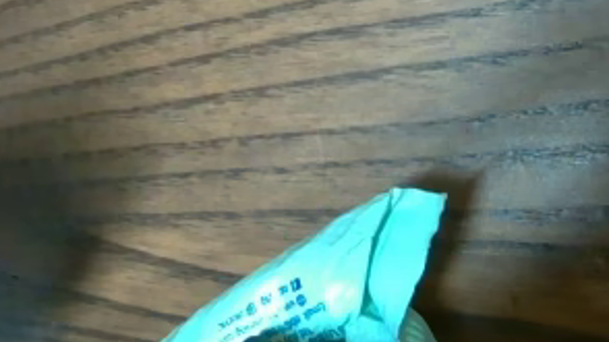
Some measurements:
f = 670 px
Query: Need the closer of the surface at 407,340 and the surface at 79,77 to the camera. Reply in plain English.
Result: It's the surface at 407,340.
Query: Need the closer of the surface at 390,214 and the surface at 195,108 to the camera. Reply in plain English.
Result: It's the surface at 390,214.
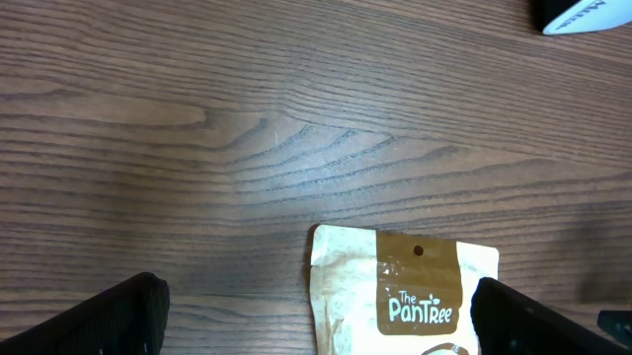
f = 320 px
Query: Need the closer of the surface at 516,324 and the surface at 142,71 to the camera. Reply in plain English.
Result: It's the surface at 516,324.
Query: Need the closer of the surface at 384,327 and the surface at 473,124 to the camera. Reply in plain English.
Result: It's the surface at 384,327.
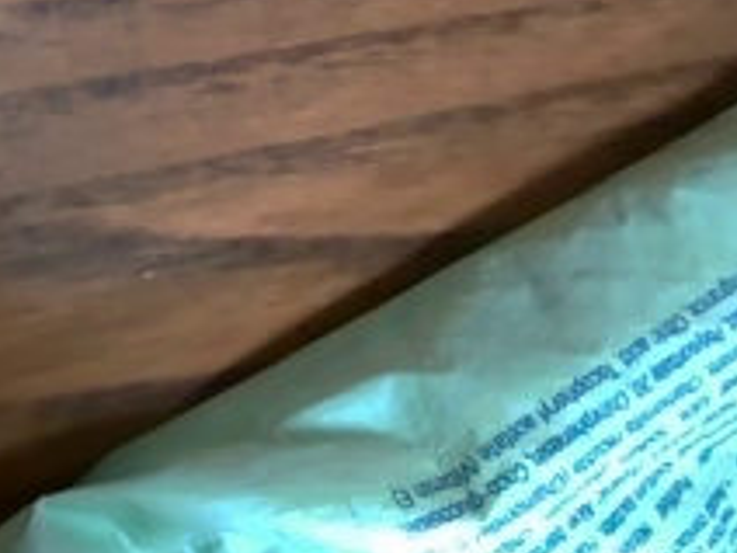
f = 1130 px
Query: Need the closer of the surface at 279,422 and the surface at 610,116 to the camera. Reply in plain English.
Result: It's the surface at 279,422.
